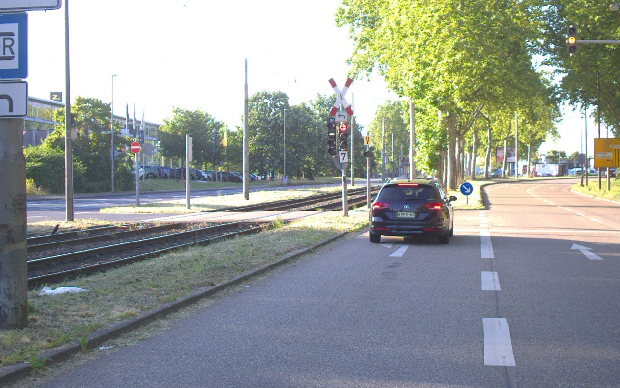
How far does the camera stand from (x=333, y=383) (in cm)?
822

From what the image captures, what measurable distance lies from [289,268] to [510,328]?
7.32 meters

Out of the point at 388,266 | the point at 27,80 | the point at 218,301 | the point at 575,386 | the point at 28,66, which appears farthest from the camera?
the point at 388,266

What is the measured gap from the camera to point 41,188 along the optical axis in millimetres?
78256

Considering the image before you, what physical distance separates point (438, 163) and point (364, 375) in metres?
51.7

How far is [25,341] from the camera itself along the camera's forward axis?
9.15 metres

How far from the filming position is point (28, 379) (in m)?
7.95

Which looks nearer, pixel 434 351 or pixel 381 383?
pixel 381 383

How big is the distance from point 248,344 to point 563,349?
2847 millimetres

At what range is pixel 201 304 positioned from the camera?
1269 centimetres

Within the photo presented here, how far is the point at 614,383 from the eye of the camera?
8.32 m

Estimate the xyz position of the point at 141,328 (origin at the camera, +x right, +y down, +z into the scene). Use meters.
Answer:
(-1.58, 1.31, 10.55)

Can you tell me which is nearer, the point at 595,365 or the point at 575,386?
the point at 575,386

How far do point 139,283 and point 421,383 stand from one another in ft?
21.2

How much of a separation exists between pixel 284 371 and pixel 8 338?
252cm

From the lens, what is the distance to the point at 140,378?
8345mm

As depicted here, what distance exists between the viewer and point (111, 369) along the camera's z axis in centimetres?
888

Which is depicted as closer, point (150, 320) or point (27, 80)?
point (27, 80)

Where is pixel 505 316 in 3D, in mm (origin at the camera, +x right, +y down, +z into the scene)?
(2189, 1387, 12252)

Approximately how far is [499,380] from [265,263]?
30.7ft

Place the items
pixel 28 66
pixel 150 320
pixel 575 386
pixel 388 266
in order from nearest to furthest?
pixel 575 386
pixel 150 320
pixel 28 66
pixel 388 266

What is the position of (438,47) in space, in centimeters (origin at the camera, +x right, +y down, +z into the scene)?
(697, -758, 5938)

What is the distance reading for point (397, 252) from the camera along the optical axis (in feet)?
73.6
